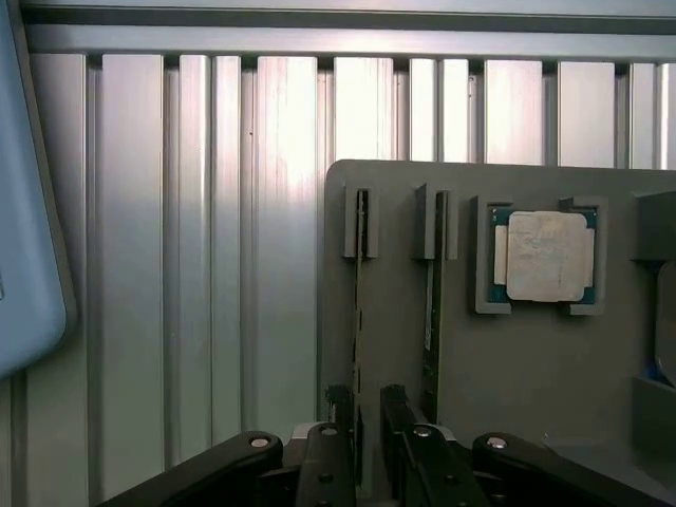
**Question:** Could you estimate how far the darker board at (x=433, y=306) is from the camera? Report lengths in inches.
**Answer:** 7.6 inches

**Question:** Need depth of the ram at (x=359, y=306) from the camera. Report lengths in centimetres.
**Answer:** 19.7 centimetres

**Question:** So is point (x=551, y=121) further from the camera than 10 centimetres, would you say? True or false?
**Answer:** true

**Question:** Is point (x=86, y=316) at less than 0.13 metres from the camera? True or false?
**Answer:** false

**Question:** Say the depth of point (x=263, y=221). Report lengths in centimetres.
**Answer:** 21.6 centimetres

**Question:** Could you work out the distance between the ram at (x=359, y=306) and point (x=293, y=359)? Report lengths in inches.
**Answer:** 1.9 inches

